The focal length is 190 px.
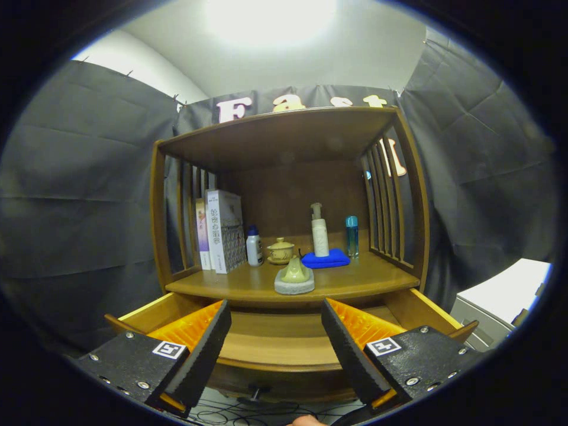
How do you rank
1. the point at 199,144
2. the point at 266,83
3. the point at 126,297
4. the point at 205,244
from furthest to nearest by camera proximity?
the point at 266,83, the point at 126,297, the point at 205,244, the point at 199,144

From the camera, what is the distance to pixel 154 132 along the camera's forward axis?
95.7cm

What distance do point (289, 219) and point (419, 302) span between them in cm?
50.3

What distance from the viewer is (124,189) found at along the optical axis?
74.9 cm

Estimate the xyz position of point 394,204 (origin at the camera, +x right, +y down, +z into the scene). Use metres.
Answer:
(0.267, -0.026, 0.416)

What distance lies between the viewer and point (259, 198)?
68.6cm

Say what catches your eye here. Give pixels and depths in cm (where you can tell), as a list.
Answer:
- slim blue bottle (351, 236): 54.1 cm
- blue cap (252, 231): 54.9 cm
- drawer knob (255, 391)
- yellow lidded cup (280, 250): 52.9 cm
- countertop stand books (221, 231): 47.4 cm
- white pump bottle (319, 233): 55.9 cm

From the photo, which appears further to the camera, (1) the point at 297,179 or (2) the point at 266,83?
(2) the point at 266,83

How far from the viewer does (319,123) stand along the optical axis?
37.1 centimetres

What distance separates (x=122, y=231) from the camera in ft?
2.32

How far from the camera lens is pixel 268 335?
306 mm

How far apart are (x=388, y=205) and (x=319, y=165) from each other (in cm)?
31.3

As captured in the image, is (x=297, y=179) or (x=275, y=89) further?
(x=275, y=89)

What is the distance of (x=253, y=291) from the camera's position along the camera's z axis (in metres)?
0.34

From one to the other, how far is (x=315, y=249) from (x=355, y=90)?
1.41 meters

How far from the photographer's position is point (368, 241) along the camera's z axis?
24.21 inches

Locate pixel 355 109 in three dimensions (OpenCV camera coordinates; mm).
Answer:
(141, -231, 305)

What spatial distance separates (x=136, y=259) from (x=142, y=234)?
160 millimetres
